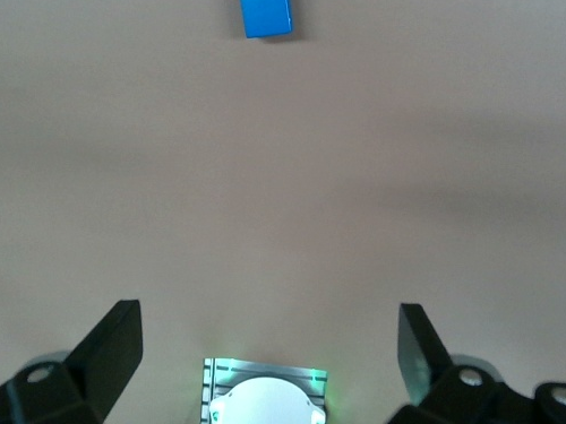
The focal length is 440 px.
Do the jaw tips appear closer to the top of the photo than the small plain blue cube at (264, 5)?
No.
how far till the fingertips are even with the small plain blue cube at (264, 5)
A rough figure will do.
Close to 0.32m.
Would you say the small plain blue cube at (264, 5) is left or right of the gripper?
It's left for the small plain blue cube at (264, 5).
